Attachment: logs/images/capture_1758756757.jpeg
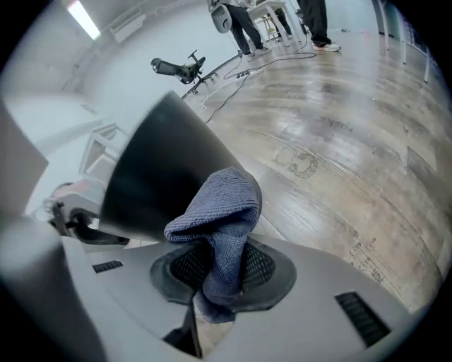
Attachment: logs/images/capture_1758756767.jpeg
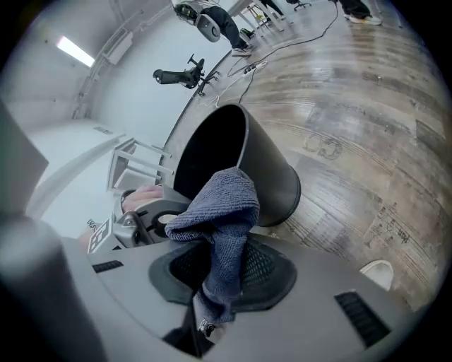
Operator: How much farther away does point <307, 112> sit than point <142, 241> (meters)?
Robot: About 0.156m
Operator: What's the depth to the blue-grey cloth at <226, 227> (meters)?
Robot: About 0.083m
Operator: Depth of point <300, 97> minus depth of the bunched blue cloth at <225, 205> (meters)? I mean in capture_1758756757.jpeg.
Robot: About 0.231m
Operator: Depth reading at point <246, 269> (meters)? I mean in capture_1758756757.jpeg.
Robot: About 0.077m
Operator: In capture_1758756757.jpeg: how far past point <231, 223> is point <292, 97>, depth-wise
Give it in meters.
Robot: About 0.242m
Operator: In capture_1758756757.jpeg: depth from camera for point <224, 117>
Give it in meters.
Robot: About 0.538m
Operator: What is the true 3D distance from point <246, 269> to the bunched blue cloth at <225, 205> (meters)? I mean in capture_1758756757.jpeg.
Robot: About 0.064m
